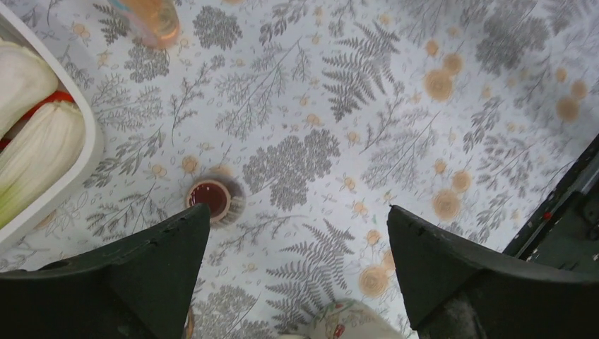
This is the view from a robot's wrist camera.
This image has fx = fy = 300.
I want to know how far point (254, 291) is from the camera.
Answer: Around 37.1cm
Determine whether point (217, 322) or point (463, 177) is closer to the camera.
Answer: Point (217, 322)
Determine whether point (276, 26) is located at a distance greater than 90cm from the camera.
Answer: No
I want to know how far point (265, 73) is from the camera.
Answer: Around 39.6cm
